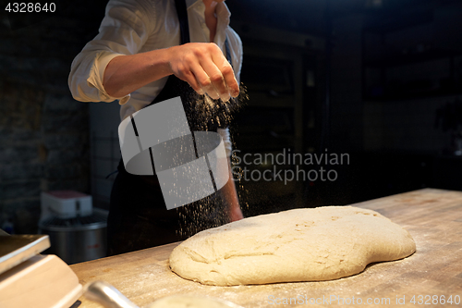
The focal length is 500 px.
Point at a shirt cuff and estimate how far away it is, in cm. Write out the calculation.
Pixel: (100, 76)
Edge pixels: (98, 54), (110, 101)
Size in the image = sqrt((110 - 98)**2 + (101 - 54)**2) = 49 px
Actual size ~ 11.0 cm
Depth = focal length * actual size / size in the image = 500 * 11.0 / 49 = 112.2 cm
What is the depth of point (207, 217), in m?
1.498
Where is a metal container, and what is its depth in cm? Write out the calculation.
Pixel: (77, 237)
Edge pixels: (42, 232), (105, 235)
Size in the image = sqrt((105 - 42)**2 + (235 - 232)**2) = 63 px
Actual size ~ 25.2 cm
Depth = focal length * actual size / size in the image = 500 * 25.2 / 63 = 200.0 cm
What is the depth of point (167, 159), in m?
1.455
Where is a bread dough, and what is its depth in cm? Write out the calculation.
Pixel: (291, 247)
Edge pixels: (169, 260), (409, 234)
Size in the image = sqrt((409 - 169)**2 + (260 - 234)**2) = 241 px
Actual size ~ 53.5 cm
Depth = focal length * actual size / size in the image = 500 * 53.5 / 241 = 111.0 cm
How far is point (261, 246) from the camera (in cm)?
108.5
